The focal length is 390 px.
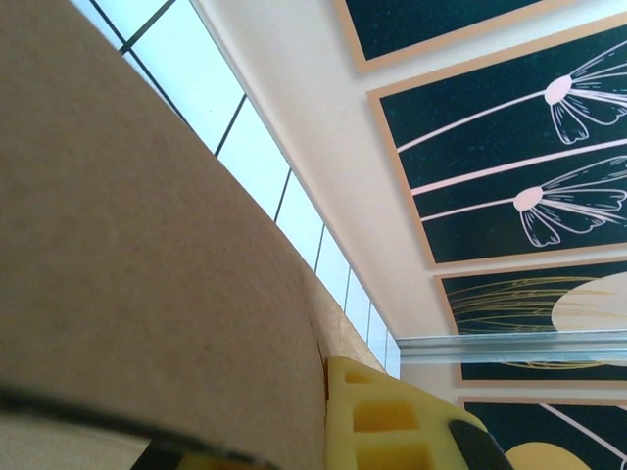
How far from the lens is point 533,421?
675 millimetres

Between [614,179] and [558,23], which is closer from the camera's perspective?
[558,23]

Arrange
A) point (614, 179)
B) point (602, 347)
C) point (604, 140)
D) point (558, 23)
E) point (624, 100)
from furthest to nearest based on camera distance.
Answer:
point (602, 347) → point (614, 179) → point (604, 140) → point (624, 100) → point (558, 23)

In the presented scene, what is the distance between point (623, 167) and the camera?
0.42 m

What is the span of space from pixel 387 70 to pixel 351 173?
0.465 feet

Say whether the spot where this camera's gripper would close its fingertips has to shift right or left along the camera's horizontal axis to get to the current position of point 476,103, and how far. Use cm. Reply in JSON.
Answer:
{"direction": "right", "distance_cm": 16.7}

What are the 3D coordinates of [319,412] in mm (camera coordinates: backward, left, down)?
(-66, -1, 30)

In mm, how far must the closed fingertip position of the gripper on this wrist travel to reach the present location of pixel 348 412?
26

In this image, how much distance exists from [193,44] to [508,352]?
29.52 inches

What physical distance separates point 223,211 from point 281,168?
0.35 m

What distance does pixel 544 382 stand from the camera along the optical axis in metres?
0.70

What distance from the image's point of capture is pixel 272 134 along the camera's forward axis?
43.2 centimetres

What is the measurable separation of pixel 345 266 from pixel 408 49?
0.30 metres

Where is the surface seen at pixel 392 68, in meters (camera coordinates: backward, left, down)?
(-0.379, -0.079, -0.166)

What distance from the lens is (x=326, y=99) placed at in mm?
416

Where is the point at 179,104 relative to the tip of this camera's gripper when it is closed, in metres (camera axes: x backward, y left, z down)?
(-0.198, 0.101, -0.135)

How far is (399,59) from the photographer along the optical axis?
37.1cm

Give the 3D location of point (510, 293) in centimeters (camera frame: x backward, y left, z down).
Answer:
(-64.2, -33.2, 9.4)

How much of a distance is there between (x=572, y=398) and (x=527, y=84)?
581 mm

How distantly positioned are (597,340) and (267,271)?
82.1 cm

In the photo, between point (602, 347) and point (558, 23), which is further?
point (602, 347)

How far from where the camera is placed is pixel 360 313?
0.59 m

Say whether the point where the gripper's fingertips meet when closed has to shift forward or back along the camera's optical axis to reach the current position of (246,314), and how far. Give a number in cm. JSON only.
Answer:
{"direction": "back", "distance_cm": 2.7}

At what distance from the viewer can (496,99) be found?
15.24 inches

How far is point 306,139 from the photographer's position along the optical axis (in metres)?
0.46

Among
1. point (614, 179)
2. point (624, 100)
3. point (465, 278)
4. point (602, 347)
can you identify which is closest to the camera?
point (624, 100)

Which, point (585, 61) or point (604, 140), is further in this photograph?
point (604, 140)
